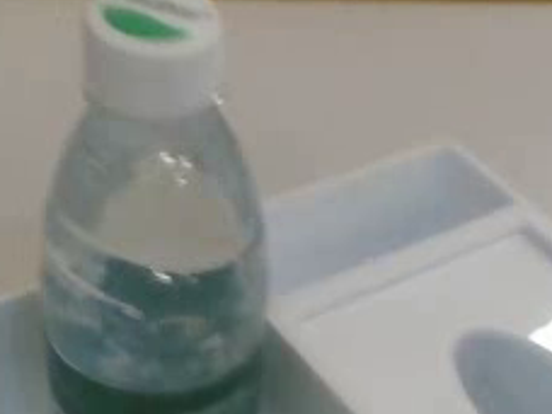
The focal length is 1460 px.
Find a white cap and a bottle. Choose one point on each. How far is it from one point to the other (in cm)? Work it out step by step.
White cap: pixel (151, 30), depth ≈ 33.1 cm
Bottle: pixel (156, 253), depth ≈ 35.9 cm
Gap across the image ≈ 4.7 cm
Depth gap = 35.9 - 33.1 = 2.8 cm
Straight-line distance = √(gap across the image² + depth gap²) = √(4.7² + 2.8²) = 5.5 cm
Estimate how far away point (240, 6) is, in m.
0.705
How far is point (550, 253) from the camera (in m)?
0.465
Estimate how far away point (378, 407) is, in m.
0.411
